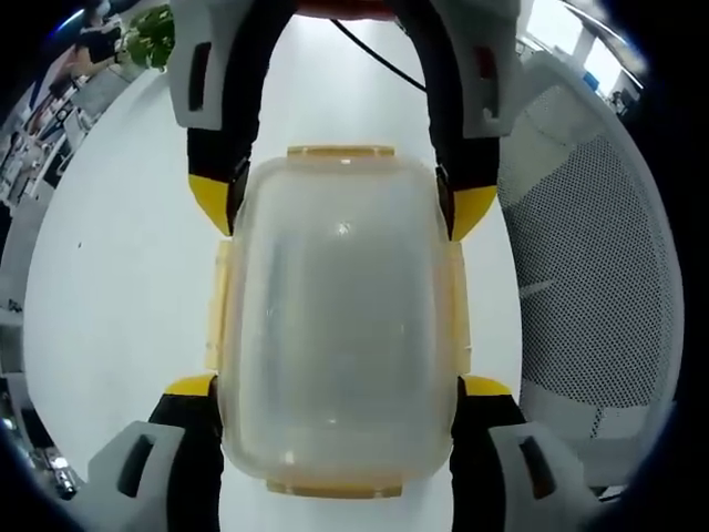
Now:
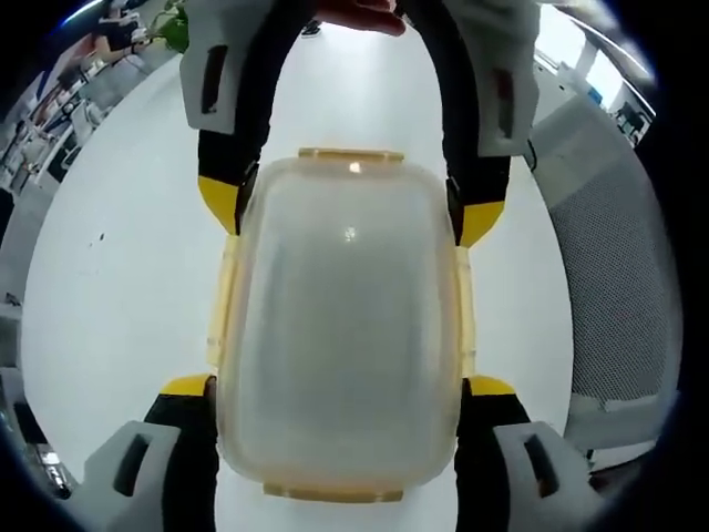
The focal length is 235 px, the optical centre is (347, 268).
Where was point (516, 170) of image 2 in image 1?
hidden
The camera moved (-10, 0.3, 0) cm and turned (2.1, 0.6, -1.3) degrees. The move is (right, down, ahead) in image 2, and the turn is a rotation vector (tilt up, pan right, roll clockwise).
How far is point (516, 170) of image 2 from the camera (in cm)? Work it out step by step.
Same point in image 1: hidden, so can't triangulate
Depth ≈ 23.1 cm
